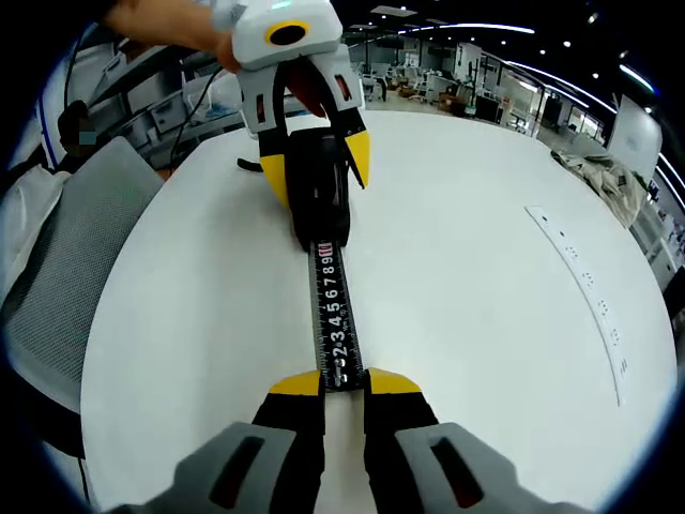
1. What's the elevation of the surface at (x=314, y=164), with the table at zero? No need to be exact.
~7 cm
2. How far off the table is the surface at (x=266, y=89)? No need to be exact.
~12 cm
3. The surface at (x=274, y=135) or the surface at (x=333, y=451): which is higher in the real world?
the surface at (x=274, y=135)
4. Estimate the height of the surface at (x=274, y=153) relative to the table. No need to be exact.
~7 cm
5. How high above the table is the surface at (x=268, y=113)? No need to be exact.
~10 cm
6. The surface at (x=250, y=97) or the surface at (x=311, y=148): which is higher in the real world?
the surface at (x=250, y=97)
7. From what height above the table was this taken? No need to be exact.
~14 cm
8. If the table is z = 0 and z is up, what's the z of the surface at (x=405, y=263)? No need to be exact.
~0 cm
